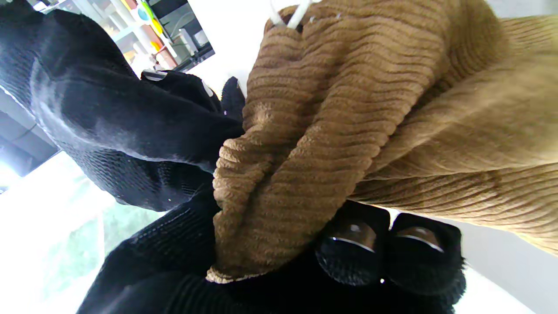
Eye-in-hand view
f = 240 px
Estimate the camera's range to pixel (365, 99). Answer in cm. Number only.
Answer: 6.9
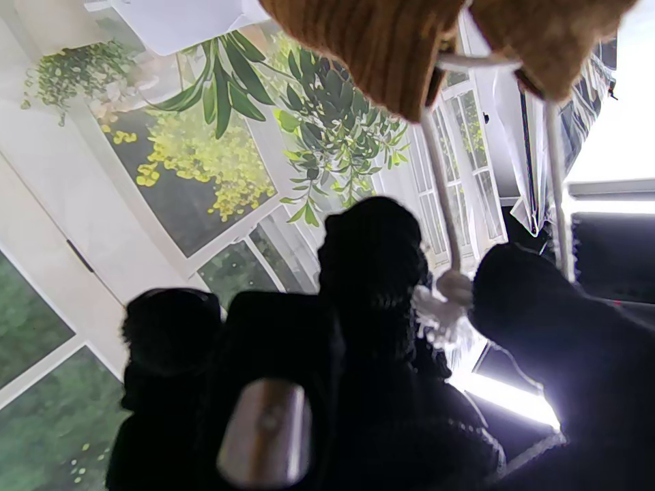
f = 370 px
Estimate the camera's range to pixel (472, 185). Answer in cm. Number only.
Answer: 107.3
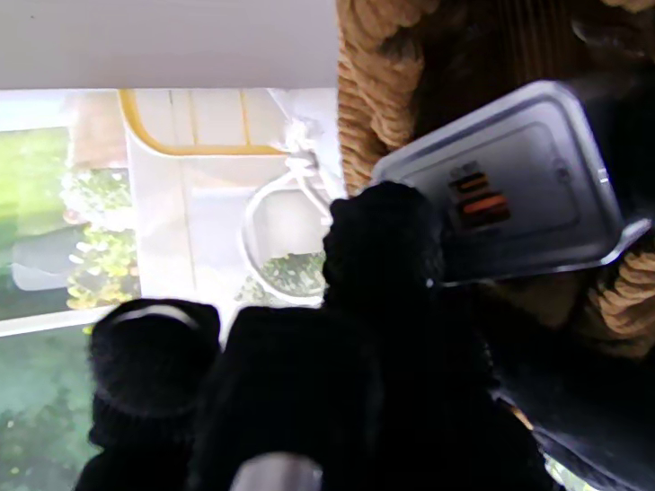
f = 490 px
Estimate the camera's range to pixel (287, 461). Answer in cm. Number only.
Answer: 5.7
